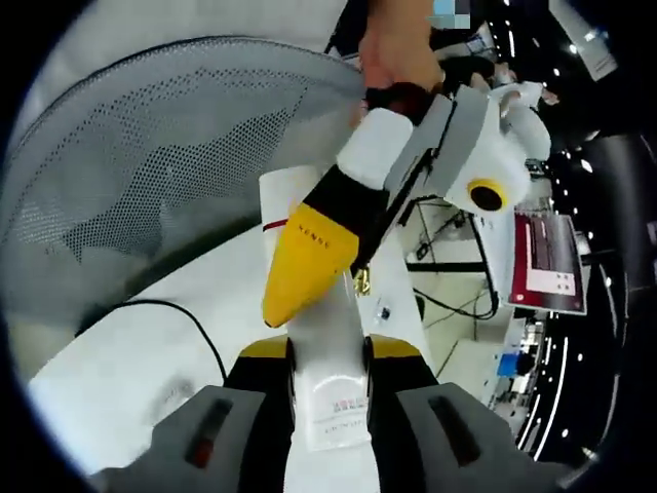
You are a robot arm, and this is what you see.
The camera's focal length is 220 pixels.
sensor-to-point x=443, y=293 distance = 215.4 centimetres
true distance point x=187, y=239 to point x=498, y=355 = 313.5 centimetres
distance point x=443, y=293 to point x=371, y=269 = 221.5 centimetres
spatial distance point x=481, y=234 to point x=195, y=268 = 41.6 centimetres
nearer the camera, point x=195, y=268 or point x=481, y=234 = point x=195, y=268
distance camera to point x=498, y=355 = 183.1 centimetres
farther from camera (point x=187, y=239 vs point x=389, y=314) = point x=389, y=314
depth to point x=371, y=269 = 36.8 centimetres
